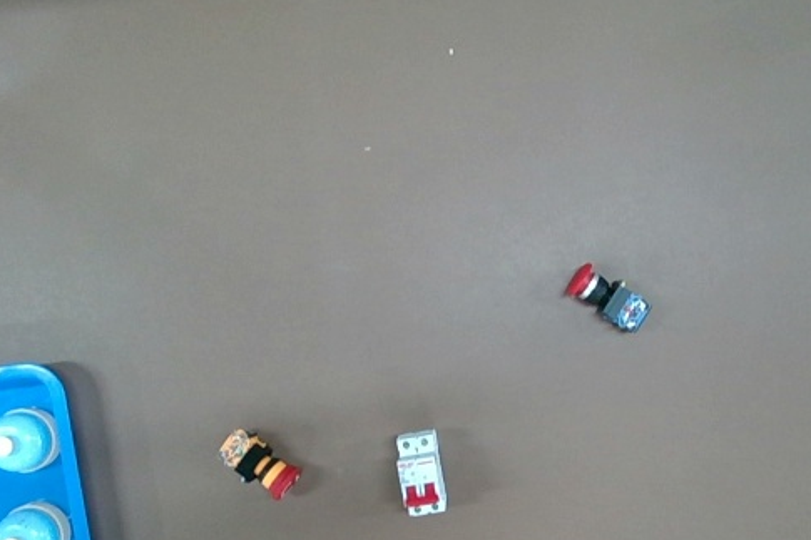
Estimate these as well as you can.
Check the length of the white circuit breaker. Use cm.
Around 7.7 cm
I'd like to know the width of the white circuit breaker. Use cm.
Around 3.7 cm
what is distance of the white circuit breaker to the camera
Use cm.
Around 60.1 cm
